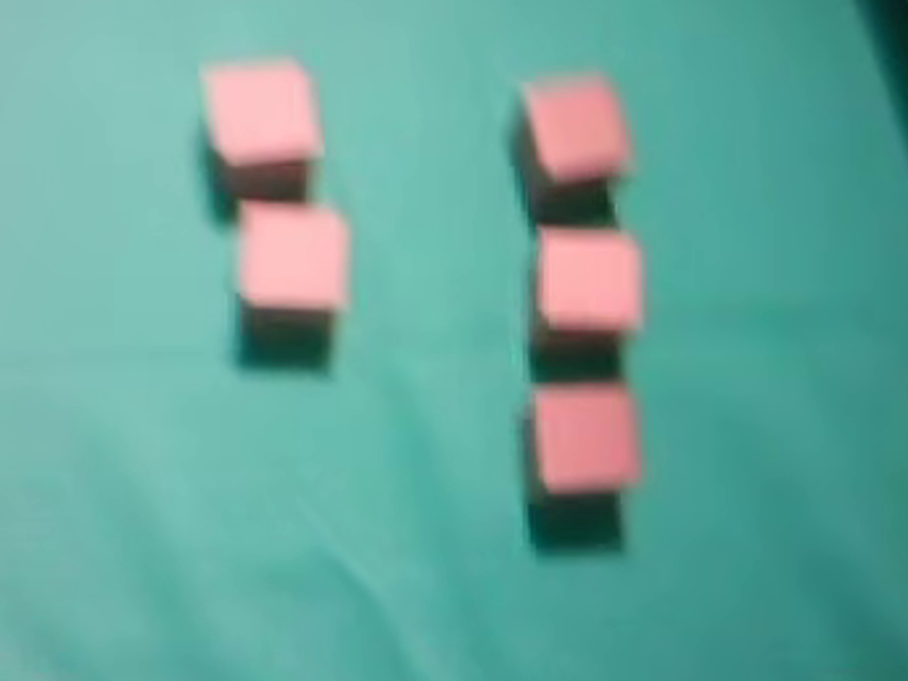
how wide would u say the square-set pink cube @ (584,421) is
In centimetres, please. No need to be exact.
Best guess: 3 cm.
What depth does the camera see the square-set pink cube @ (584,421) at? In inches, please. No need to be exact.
16 in, roughly.
